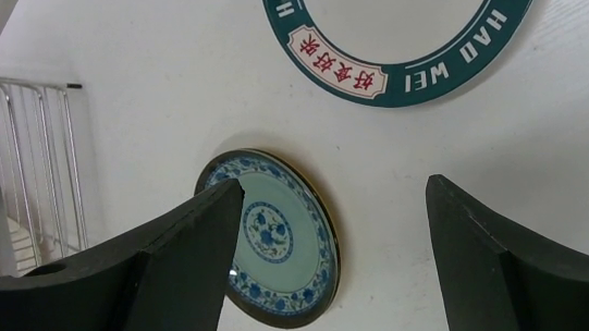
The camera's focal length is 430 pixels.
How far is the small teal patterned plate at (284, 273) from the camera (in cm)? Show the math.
Physical size ≈ 14.5 cm
Edge pixels: (246, 150), (300, 326)
Size in the image = sqrt((300 - 246)^2 + (326 - 150)^2) = 184 px
Distance from the camera = focal length * physical size / size in the image = 430 * 14.5 / 184 = 33.9 cm
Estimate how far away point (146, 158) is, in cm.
43.0
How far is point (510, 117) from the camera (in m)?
0.24
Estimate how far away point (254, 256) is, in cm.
36.6
